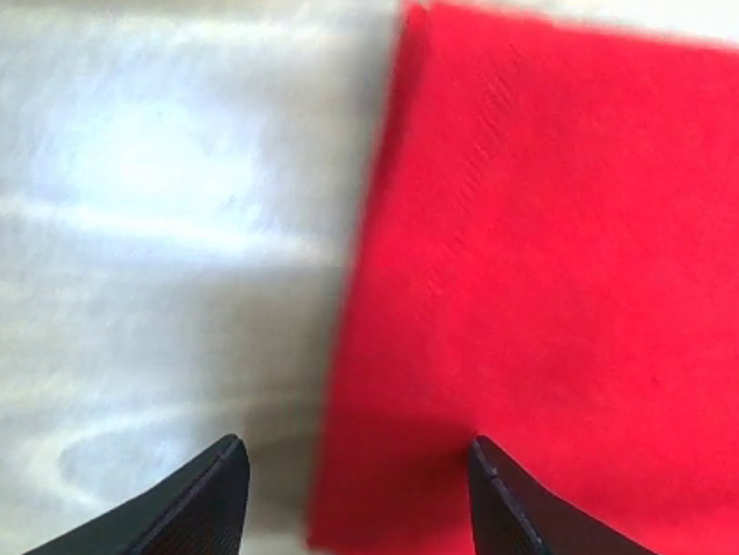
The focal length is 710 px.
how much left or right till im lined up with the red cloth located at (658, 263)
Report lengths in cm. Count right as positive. 6
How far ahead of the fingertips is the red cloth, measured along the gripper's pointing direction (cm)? 3
